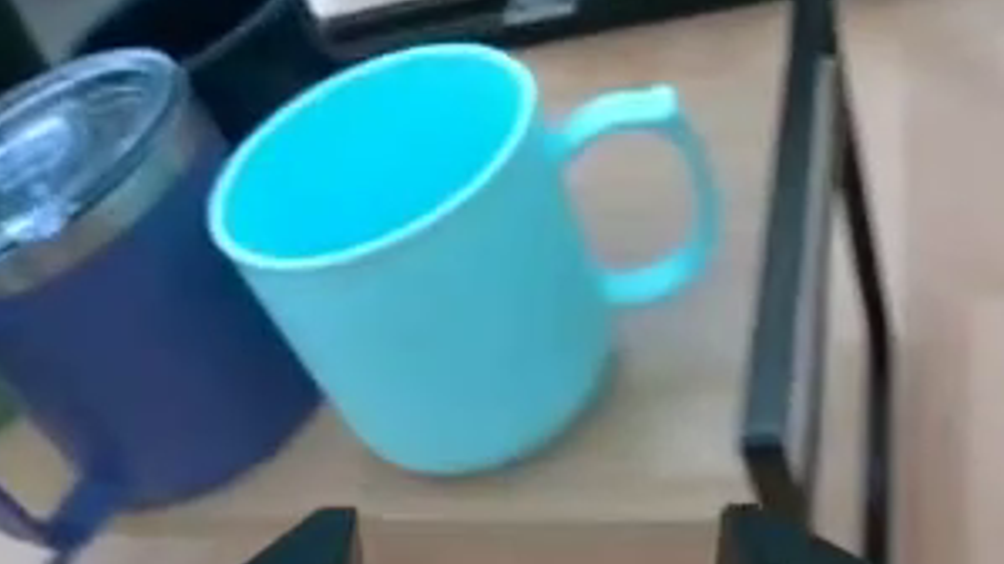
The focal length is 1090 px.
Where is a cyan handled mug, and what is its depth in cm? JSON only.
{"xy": [478, 357], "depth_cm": 25.8}
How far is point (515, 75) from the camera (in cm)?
25.9
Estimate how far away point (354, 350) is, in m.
0.259
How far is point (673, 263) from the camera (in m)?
0.288
